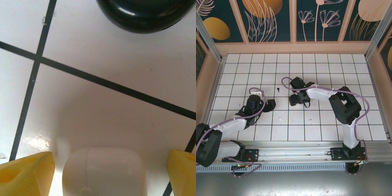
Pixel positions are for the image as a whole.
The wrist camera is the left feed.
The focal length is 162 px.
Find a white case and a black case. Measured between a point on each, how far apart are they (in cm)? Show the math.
White case: at (103, 171), depth ~ 8.5 cm
Black case: at (145, 14), depth ~ 6.9 cm
Difference across the image ~ 7.7 cm
Depth difference = 8.5 - 6.9 = 1.6 cm
Distance = sqrt(difference across the image**2 + depth difference**2) = sqrt(7.7**2 + 1.6**2) = 7.9 cm
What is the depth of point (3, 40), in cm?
9.4
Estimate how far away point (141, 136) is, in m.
0.093
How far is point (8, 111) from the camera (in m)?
0.101
